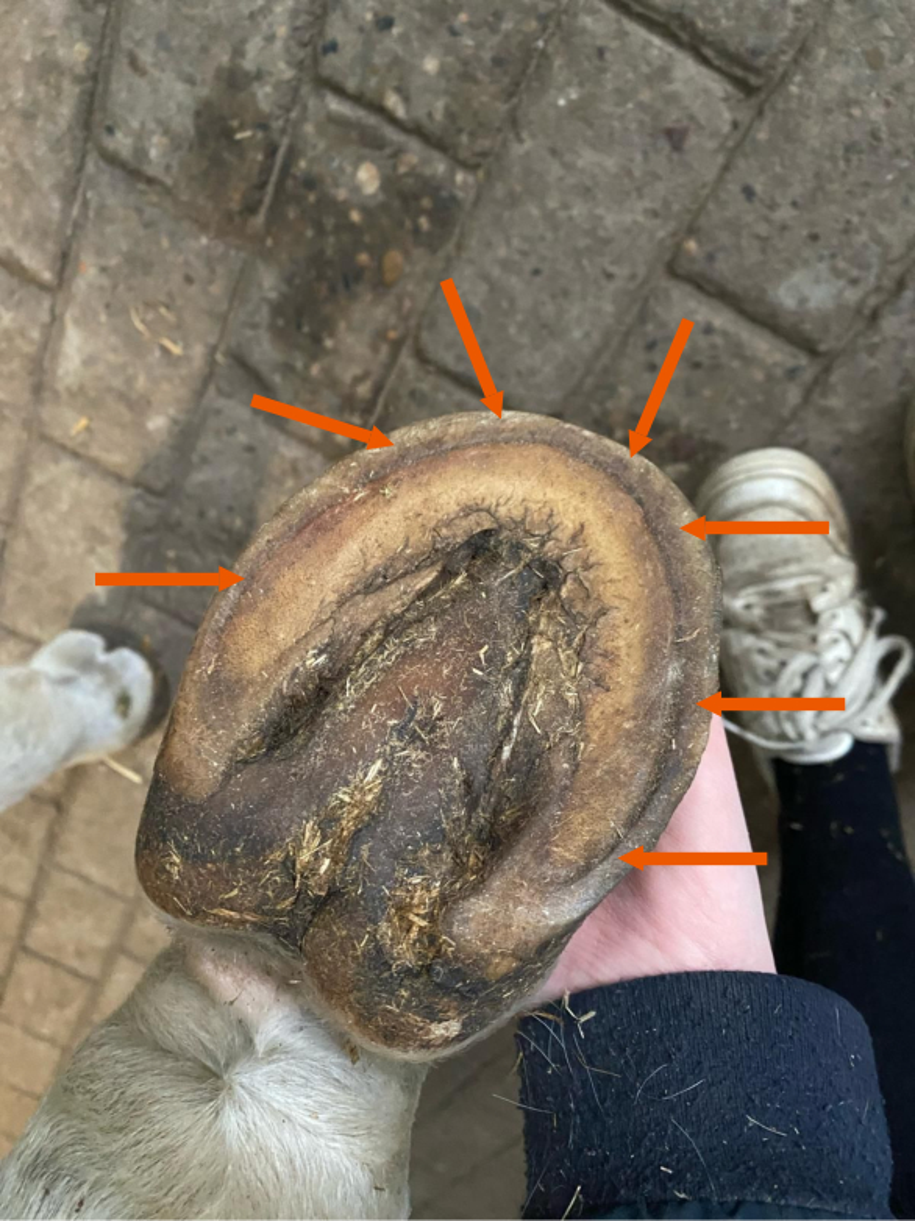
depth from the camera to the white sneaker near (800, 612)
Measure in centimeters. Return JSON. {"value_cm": 73.3}
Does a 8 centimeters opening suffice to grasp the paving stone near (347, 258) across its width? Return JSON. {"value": false}
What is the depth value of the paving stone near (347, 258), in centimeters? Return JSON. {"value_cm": 70.2}
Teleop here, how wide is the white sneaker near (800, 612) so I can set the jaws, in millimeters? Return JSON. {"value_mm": 87}
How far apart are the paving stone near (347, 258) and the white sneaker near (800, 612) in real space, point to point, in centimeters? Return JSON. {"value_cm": 34.2}
